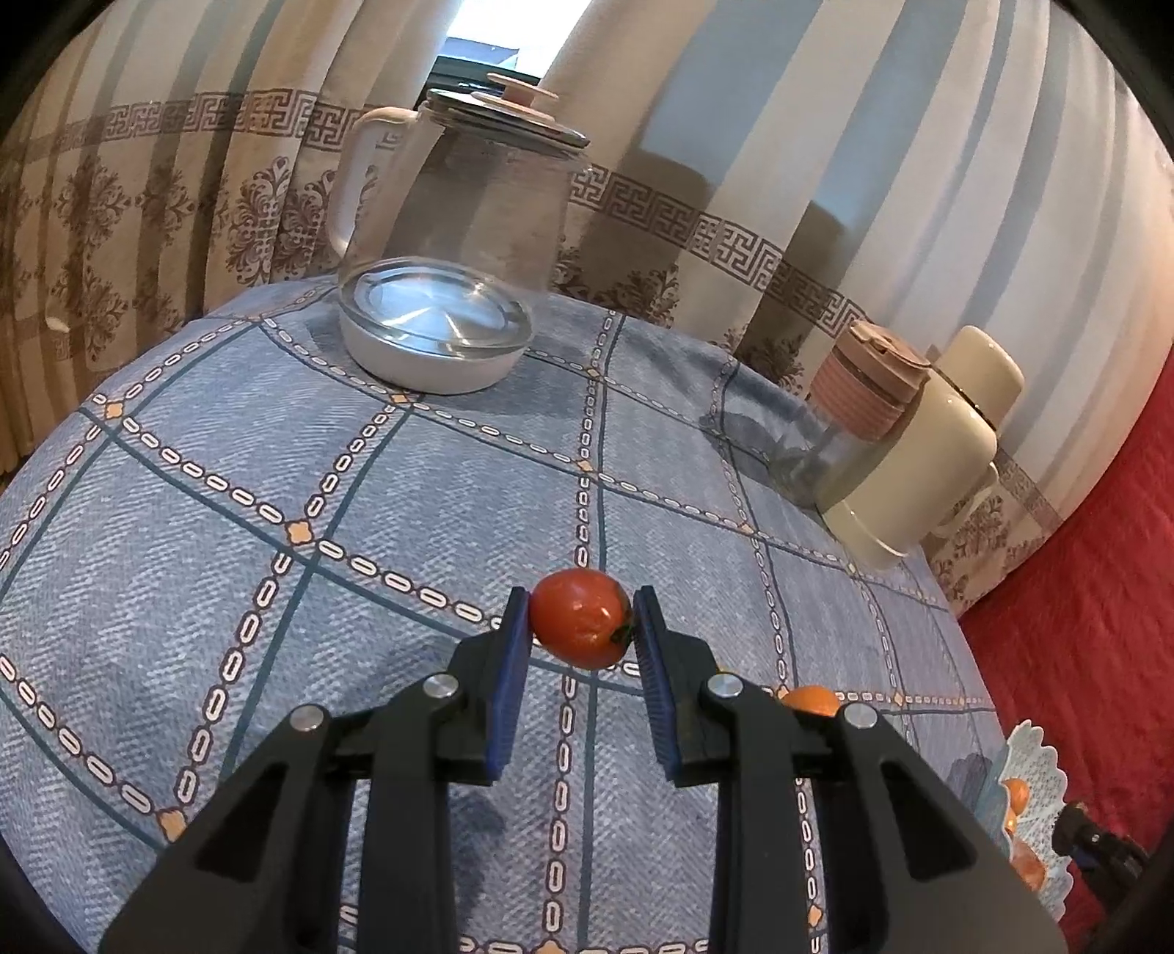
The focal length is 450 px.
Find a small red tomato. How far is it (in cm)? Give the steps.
Location: (580, 617)
Edges: (576, 667), (584, 568)
Apparent span = √((584 − 576)² + (667 − 568)²) = 99 px
Physical span ≈ 2.7 cm
Distance = focal length × physical span ÷ apparent span = 450 × 2.7 ÷ 99 = 12.3 cm
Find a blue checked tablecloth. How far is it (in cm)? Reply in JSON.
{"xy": [221, 478], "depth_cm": 15.3}
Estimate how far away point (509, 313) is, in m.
0.332
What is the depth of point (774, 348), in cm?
50.6
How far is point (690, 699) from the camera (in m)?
0.079
